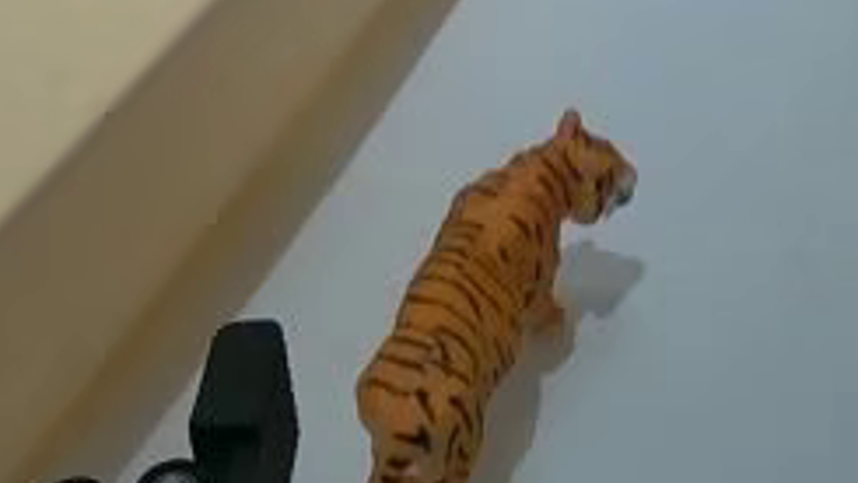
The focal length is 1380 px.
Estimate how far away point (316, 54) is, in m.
0.349
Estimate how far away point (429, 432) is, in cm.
24.4
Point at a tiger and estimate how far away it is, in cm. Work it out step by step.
Position in the image: (467, 306)
Opposite edges: (373, 355), (485, 413)
Apparent size = √((485 − 373)² + (413 − 355)²) = 126 px
True size ≈ 2.4 cm
Distance = focal length × true size / apparent size = 1380 × 2.4 / 126 = 26.3 cm
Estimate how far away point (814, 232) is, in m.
0.348
